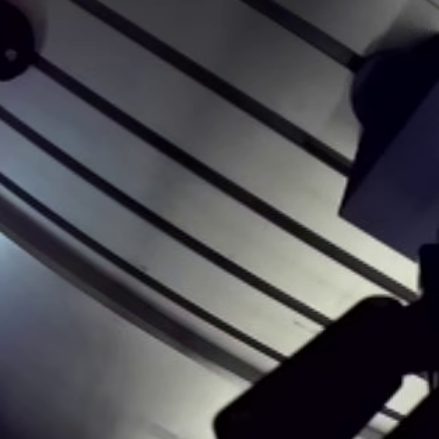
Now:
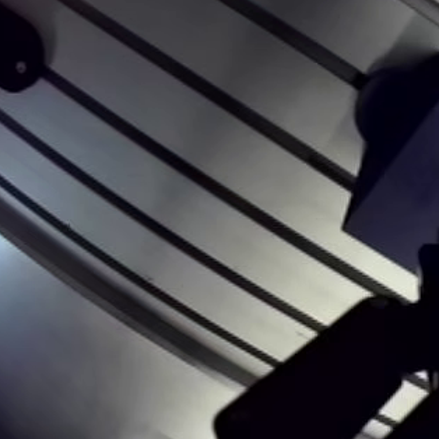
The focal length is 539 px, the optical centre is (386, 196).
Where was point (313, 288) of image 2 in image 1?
[311, 277]
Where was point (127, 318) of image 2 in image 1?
[122, 309]
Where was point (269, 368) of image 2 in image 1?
[266, 358]
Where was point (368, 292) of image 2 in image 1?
[367, 282]
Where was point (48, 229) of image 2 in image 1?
[40, 220]
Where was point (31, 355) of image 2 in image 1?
[26, 349]
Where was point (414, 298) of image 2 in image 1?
[414, 290]
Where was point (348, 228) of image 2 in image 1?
[345, 214]
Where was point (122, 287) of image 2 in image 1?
[116, 277]
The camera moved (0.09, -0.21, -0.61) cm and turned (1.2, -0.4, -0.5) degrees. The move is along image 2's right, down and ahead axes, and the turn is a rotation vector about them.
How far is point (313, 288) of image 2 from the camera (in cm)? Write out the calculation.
In image 1: (311, 277)
Lens distortion: small
Without the rotation = (311, 277) rotated by (-1.2, 0.4, 0.5) degrees = (314, 288)
Disparity in x = 314 - 313 = 1 px, too small to triangulate
Estimated depth: about 32.5 cm
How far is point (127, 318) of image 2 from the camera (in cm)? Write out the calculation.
In image 1: (122, 309)
Lens distortion: too large to triangulate
Estimated depth: about 34.2 cm
